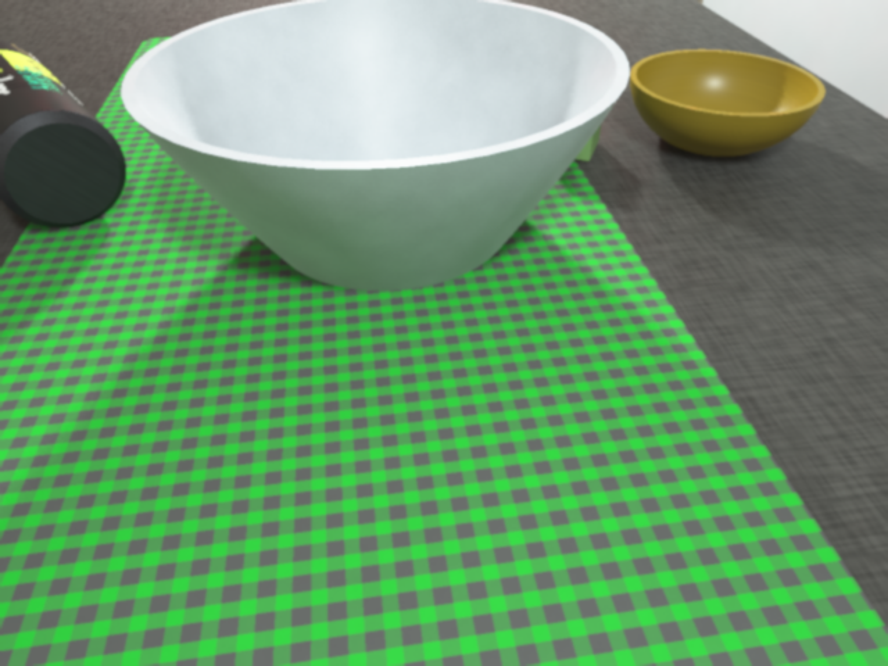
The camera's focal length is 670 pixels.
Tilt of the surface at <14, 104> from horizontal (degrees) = 11
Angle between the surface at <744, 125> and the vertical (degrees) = 12
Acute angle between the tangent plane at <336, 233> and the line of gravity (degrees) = 30
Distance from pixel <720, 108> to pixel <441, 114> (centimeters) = 17
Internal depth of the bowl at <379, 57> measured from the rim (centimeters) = 7
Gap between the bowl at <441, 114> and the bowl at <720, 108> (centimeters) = 6
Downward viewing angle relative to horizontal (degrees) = 40
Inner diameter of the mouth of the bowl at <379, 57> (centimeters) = 18
